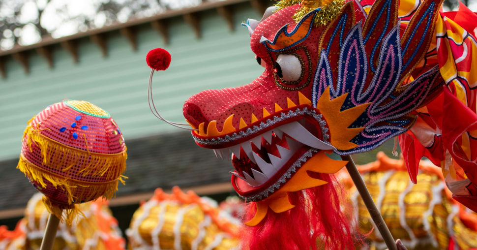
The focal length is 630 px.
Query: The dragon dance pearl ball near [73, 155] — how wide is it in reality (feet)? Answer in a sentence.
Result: Side to side, the width of the dragon dance pearl ball near [73, 155] is about 1.0 feet.
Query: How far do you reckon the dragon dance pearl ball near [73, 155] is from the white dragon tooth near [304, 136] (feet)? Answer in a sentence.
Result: As the crow flies, the dragon dance pearl ball near [73, 155] to the white dragon tooth near [304, 136] is 2.3 feet.
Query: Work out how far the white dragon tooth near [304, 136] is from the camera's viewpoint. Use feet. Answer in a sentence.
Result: The image puts the white dragon tooth near [304, 136] at a depth of 5.5 feet.
